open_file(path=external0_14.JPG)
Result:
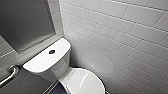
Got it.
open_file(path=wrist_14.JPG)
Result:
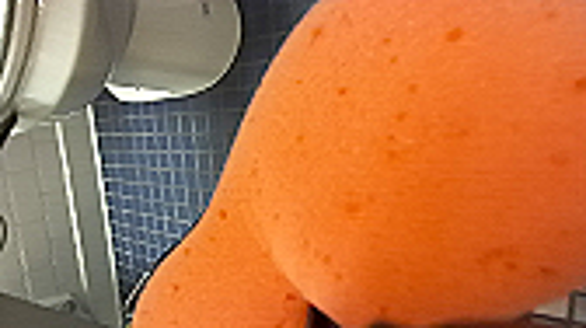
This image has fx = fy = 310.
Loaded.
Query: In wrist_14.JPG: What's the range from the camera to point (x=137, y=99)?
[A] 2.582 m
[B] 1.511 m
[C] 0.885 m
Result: C
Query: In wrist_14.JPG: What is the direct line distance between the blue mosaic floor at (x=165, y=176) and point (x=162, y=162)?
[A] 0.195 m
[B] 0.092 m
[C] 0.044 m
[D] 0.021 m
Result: C
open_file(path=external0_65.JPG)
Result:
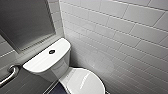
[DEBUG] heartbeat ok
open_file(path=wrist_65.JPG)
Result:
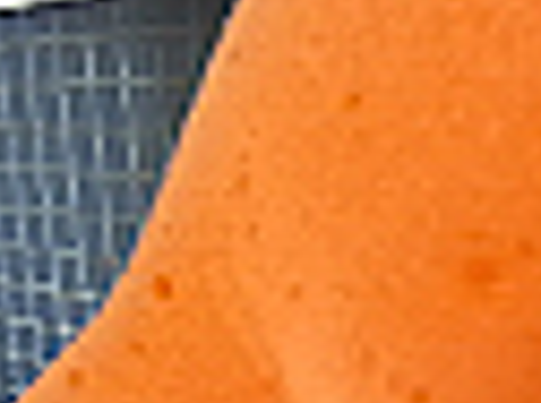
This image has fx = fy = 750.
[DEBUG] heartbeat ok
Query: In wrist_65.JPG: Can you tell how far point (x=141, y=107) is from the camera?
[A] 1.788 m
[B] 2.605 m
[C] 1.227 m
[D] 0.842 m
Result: D
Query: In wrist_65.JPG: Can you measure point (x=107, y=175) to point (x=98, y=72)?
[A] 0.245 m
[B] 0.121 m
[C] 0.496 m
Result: B
